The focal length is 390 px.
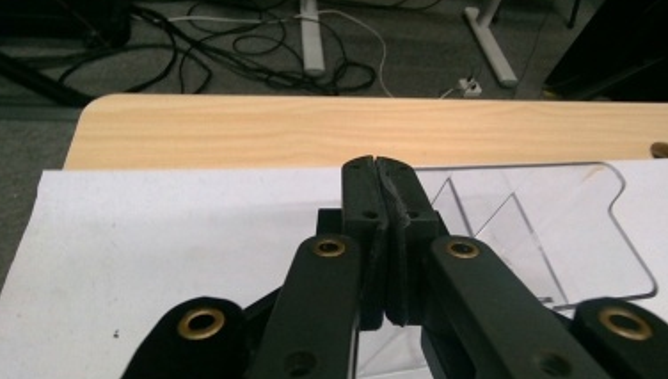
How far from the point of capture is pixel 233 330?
0.198 ft

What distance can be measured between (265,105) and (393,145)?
4.56 inches

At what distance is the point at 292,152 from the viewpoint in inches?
12.24

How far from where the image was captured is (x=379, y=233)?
85mm

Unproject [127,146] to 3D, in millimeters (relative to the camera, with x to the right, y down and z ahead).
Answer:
(-155, -32, 294)

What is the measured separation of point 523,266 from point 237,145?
0.228 m

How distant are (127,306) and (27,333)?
4.4 cm

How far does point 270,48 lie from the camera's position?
1364mm

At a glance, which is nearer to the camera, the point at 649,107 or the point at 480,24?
the point at 649,107

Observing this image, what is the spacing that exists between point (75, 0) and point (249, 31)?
52.1 cm

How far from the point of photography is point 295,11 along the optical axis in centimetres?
151.4

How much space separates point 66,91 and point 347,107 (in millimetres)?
1029

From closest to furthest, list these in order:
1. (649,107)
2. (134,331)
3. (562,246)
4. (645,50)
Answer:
(134,331), (562,246), (649,107), (645,50)

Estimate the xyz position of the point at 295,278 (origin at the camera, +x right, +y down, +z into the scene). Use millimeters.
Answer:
(-7, 16, 68)

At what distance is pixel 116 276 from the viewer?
21.8 centimetres

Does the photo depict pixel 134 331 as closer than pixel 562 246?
Yes

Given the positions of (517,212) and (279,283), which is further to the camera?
(517,212)

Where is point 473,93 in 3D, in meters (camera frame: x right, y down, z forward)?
(0.498, -0.342, 1.352)

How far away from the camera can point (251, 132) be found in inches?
12.49

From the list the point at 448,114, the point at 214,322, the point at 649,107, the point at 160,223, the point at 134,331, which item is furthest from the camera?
the point at 649,107

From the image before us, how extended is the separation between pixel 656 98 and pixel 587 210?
128.2 centimetres

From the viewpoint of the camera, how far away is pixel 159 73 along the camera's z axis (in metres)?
1.218

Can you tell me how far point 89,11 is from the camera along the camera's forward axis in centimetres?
115.0
